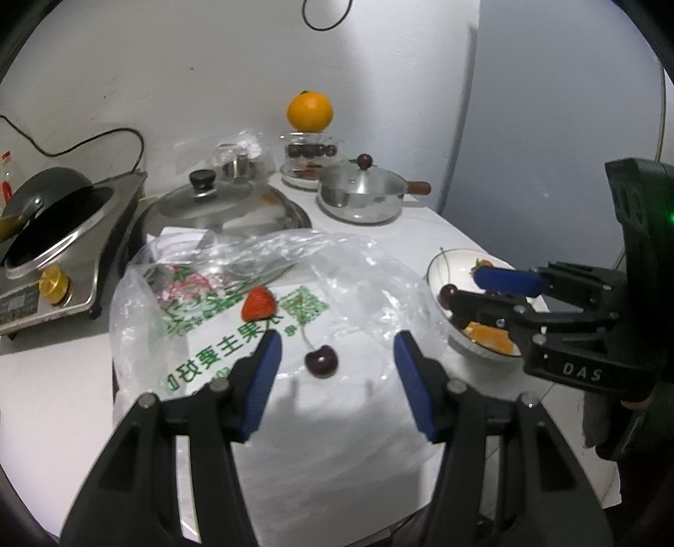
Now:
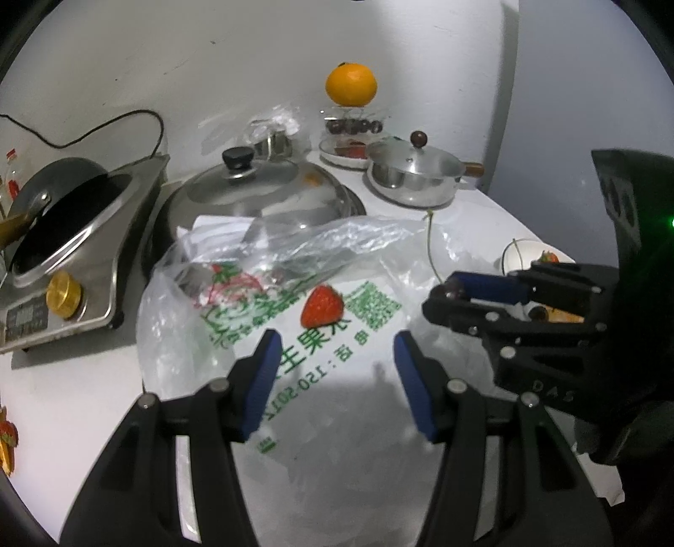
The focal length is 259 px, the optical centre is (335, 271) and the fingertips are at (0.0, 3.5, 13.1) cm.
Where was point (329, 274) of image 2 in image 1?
[270, 278]
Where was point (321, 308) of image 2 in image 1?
[257, 305]
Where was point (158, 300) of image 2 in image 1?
[128, 291]
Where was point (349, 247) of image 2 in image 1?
[282, 255]
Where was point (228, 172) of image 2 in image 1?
[194, 191]
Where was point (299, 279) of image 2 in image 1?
[243, 281]
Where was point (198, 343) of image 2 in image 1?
[158, 331]
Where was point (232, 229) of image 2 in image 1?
[189, 238]
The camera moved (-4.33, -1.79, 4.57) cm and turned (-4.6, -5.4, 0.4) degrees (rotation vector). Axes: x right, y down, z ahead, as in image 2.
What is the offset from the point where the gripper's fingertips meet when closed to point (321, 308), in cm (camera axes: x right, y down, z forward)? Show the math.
Same point in image 1: (257, 305)
Lens distortion: too large to triangulate
Depth ≈ 21.2 cm
Right of the camera = (x − centre x) × depth / focal length = (321 − 335) × 21.2 / 259 = -1.1 cm
Down from the camera = (y − centre y) × depth / focal length = (308 − 271) × 21.2 / 259 = 3.0 cm
From the fingertips = (right, down, depth) − fingertips = (-1.1, 3.0, 21.2) − (0.0, 3.5, 13.1) = (-1.1, -0.5, 8.1) cm
Would closing now pinch that exact spot? no
